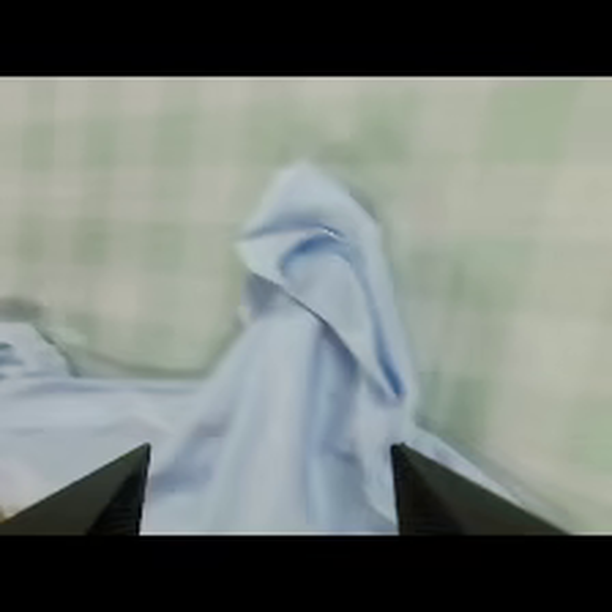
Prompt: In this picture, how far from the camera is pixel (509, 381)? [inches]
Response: 13.3 in.

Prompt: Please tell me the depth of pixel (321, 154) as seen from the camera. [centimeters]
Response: 38.3 cm.

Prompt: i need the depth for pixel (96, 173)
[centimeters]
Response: 49.2 cm.

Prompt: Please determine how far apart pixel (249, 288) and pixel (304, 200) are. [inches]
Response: 2.7 in.

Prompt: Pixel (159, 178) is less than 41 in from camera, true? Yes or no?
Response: Yes.

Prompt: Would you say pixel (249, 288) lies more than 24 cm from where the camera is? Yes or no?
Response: Yes.

